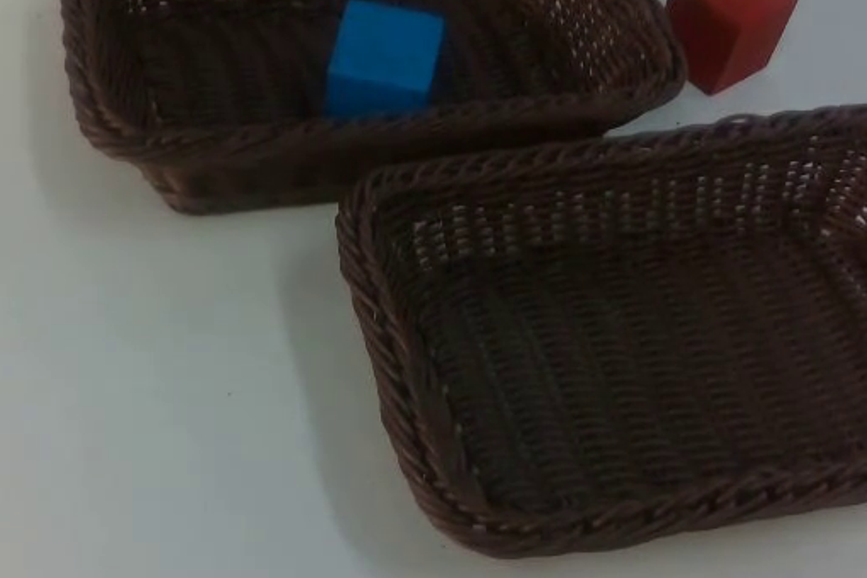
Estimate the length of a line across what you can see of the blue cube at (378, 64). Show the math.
Actual span ≈ 4.8 cm
Edge pixels: (333, 55), (433, 76)
Span in the image = √((433 − 333)² + (76 − 55)²) = 102 px
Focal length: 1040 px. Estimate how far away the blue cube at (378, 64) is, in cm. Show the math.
Distance from the camera = focal length × actual span ÷ span in the image = 1040 × 4.8 ÷ 102 = 48.9 cm
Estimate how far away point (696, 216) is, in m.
0.505
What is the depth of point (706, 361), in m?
0.475
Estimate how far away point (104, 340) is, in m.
0.481
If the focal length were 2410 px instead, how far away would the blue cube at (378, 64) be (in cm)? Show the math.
Distance from the camera = focal length × actual span ÷ span in the image = 2410 × 4.8 ÷ 102 = 113.4 cm
